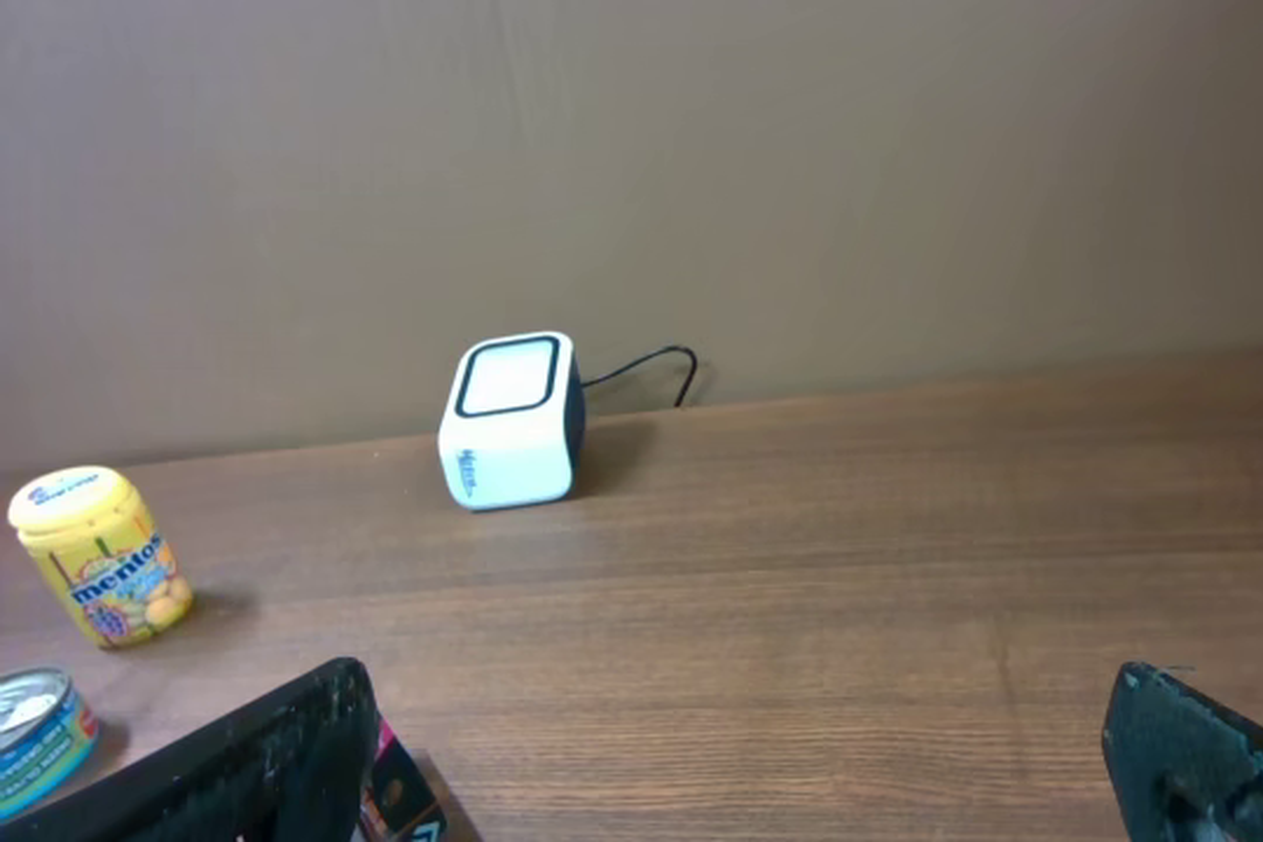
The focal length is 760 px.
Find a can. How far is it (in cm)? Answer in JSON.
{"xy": [80, 515], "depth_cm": 41.9}
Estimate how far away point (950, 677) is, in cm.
33.8
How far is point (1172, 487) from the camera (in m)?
0.44
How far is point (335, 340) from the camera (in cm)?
66.6
